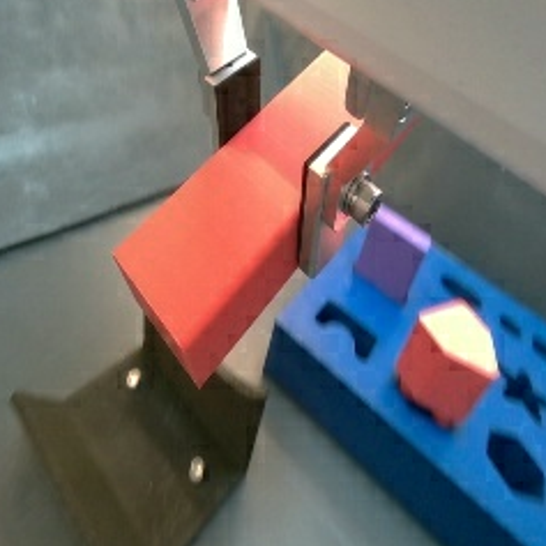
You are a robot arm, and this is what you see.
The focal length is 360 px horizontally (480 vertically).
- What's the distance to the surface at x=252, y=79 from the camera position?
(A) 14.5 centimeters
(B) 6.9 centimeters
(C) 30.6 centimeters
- A
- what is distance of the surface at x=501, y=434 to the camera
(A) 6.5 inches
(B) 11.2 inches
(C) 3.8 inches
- B
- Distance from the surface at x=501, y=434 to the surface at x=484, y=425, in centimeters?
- 1.5 centimeters
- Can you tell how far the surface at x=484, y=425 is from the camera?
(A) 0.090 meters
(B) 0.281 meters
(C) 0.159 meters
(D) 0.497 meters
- B
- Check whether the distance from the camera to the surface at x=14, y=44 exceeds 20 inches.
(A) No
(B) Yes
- A
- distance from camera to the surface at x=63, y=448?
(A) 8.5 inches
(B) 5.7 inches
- A
